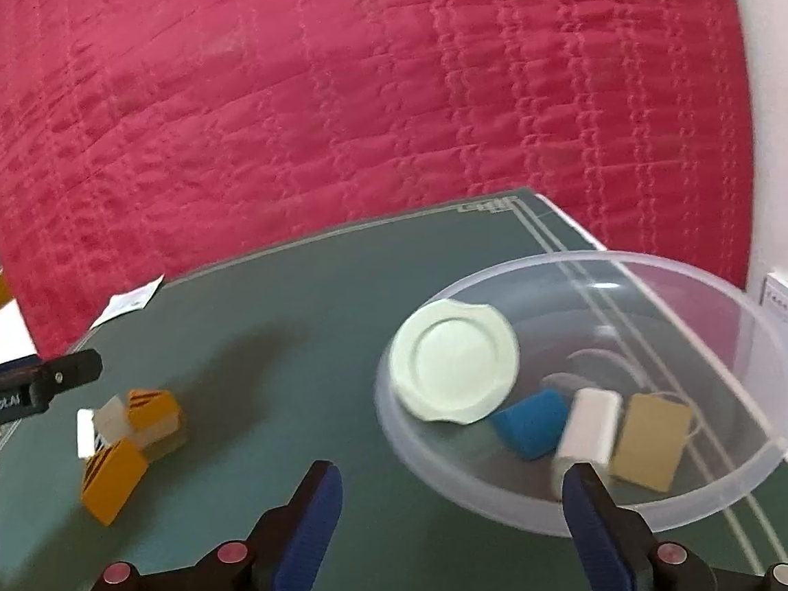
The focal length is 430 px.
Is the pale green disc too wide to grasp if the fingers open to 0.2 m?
no
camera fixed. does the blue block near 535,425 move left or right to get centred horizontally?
left
